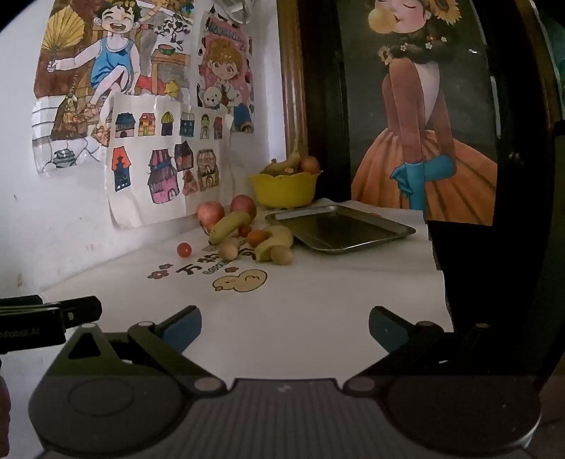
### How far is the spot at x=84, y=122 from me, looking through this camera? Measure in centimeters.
30.4 centimeters

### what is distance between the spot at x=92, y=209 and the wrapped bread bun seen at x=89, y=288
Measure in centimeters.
not in this picture

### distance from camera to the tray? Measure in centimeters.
49.9 centimeters

